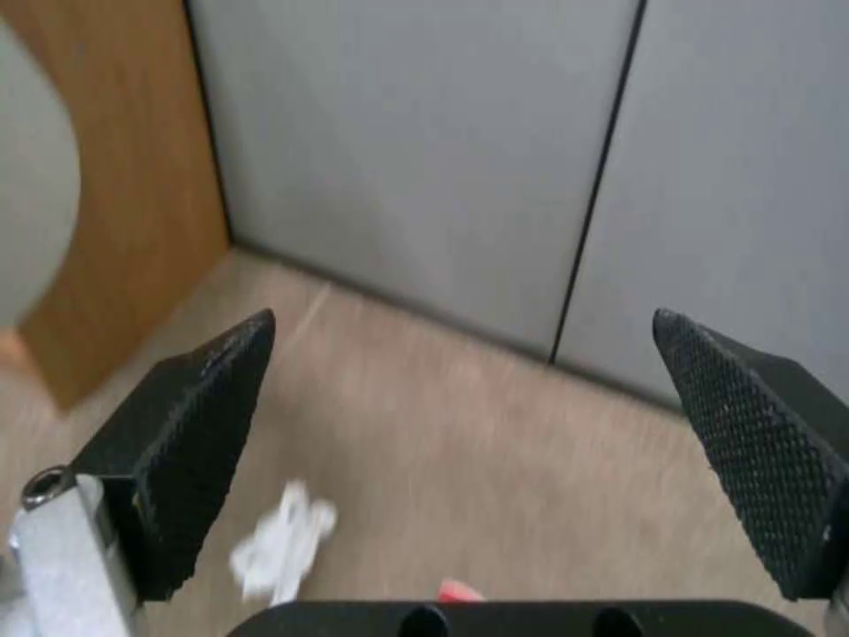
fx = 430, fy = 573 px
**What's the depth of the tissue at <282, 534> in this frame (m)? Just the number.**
0.400

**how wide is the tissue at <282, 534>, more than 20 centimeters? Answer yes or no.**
no

